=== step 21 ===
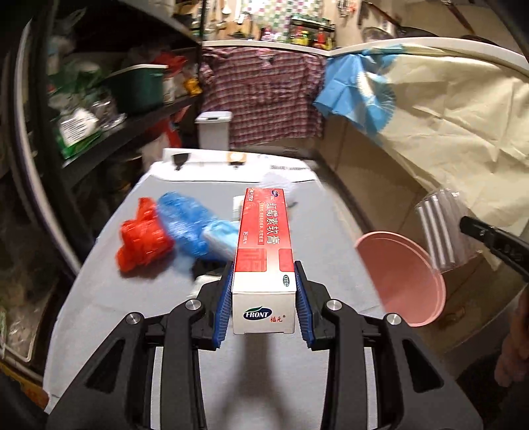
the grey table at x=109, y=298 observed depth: 207mm
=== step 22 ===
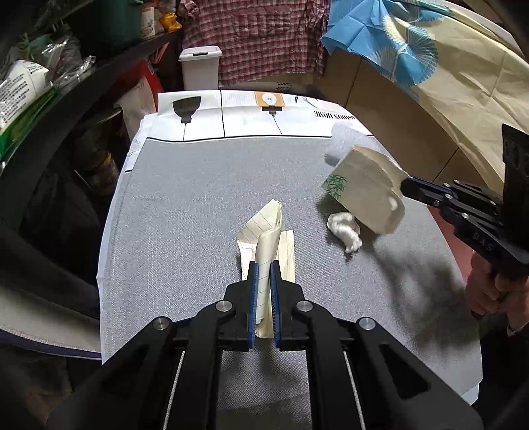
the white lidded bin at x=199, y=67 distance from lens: 695mm
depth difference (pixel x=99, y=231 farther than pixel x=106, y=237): 155mm
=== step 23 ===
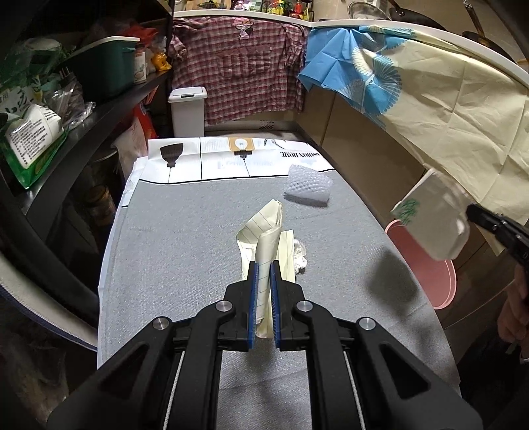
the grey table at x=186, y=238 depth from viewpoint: 281mm
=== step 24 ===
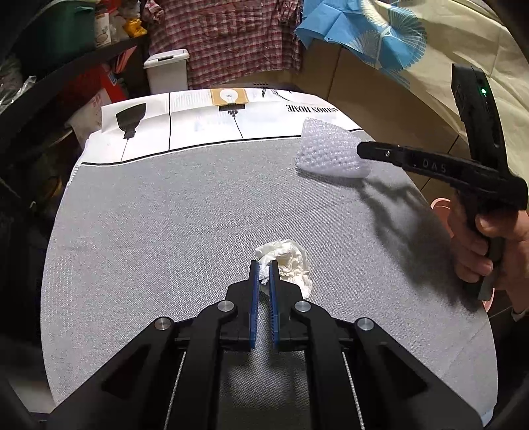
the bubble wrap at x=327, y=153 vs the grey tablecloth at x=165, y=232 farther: the bubble wrap
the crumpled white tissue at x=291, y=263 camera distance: 130mm
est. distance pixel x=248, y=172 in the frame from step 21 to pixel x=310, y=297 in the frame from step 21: 466mm
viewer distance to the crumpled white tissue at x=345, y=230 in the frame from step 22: 203mm
